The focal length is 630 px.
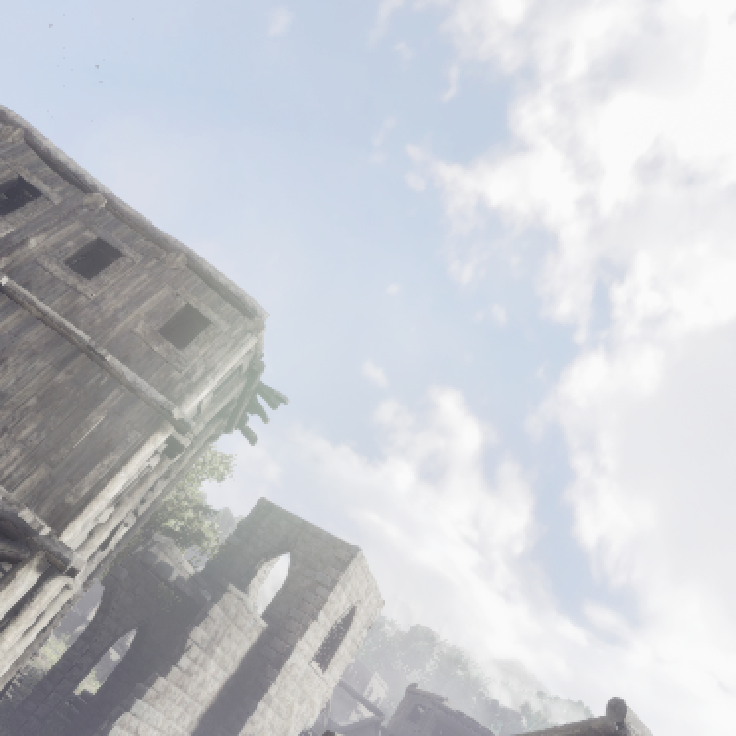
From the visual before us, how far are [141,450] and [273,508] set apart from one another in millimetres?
20256

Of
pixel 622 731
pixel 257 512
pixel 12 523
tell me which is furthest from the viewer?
pixel 257 512

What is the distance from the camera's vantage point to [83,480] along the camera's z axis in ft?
41.0

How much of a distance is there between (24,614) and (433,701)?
107ft

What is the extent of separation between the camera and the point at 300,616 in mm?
28817

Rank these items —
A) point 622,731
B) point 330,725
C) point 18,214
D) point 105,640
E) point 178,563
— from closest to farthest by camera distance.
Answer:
point 622,731, point 18,214, point 105,640, point 178,563, point 330,725

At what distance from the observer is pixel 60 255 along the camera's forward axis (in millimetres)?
13884

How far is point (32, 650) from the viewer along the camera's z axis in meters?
17.5

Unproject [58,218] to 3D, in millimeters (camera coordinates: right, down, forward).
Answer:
(-6408, -3292, 14235)

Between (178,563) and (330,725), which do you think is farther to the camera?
(330,725)

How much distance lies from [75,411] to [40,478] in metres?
1.26

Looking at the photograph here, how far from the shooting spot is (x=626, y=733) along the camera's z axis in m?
13.0

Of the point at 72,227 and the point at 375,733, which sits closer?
the point at 72,227

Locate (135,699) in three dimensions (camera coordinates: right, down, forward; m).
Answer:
(-7.08, 10.26, 22.99)

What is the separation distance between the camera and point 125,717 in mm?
22936

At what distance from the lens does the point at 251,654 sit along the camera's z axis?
2796 cm

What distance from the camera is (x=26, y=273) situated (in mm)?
13598

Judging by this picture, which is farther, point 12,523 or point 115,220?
point 115,220

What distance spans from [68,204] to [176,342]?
3.84 metres

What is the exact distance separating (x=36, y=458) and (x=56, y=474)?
17.2 inches

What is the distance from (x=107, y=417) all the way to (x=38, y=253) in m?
3.79

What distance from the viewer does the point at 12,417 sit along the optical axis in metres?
12.5

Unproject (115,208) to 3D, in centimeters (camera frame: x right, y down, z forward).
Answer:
(-545, -364, 1463)
